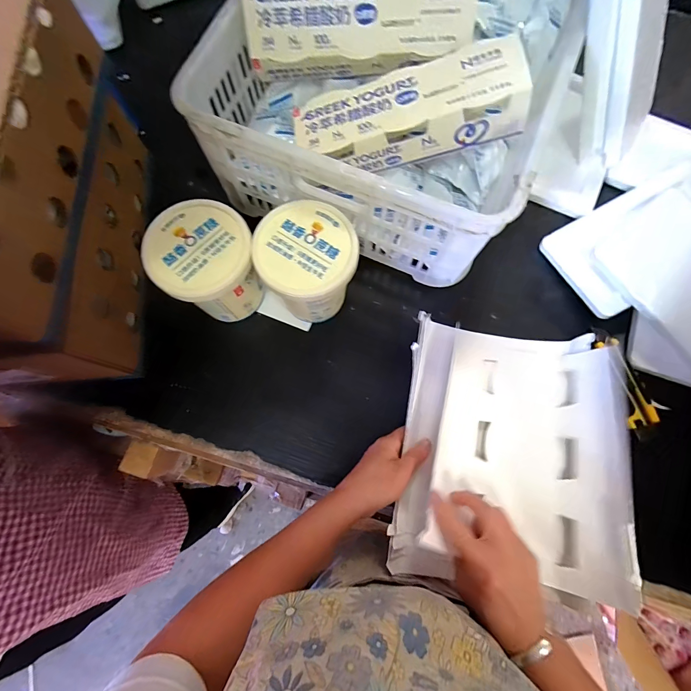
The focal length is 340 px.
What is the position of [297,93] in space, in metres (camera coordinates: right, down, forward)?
(-0.070, -0.365, 0.500)

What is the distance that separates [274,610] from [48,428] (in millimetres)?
425

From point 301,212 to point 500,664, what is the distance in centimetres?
46.1

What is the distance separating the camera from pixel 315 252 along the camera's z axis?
38.5 cm

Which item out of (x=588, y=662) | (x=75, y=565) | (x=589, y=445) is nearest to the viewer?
(x=589, y=445)

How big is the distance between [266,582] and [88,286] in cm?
35.7

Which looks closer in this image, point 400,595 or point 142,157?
point 400,595

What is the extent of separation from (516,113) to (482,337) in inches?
10.73

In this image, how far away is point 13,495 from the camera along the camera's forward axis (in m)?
0.416

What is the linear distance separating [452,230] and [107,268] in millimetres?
415

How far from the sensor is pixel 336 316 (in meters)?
0.507

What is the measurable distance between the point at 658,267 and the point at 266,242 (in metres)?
0.502

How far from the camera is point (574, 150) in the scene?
54.5 centimetres

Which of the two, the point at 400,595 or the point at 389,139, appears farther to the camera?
the point at 389,139

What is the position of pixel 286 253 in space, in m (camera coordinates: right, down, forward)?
(-0.065, -0.102, 0.383)

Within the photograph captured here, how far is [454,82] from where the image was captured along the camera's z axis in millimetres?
392

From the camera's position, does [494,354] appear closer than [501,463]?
No

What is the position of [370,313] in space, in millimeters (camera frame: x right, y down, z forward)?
(38, -47, 510)

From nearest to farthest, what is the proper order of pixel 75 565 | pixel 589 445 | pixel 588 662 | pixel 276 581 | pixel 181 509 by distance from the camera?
1. pixel 276 581
2. pixel 589 445
3. pixel 75 565
4. pixel 181 509
5. pixel 588 662

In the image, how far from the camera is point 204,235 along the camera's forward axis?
386 millimetres

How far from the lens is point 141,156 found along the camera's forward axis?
0.514 meters

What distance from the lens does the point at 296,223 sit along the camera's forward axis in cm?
39.2

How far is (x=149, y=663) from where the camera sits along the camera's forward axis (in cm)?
26.4
